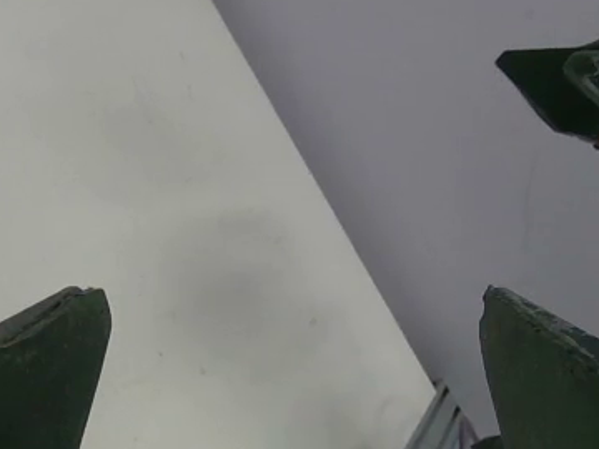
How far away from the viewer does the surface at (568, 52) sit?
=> 0.483 metres
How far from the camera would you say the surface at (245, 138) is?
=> 0.767 metres
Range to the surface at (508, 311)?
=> 0.129 metres
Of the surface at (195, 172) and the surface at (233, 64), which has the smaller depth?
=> The surface at (195, 172)
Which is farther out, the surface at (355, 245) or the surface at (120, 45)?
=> The surface at (355, 245)
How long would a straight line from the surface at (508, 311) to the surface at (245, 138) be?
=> 0.657 metres
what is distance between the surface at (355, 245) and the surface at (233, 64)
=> 0.294 metres
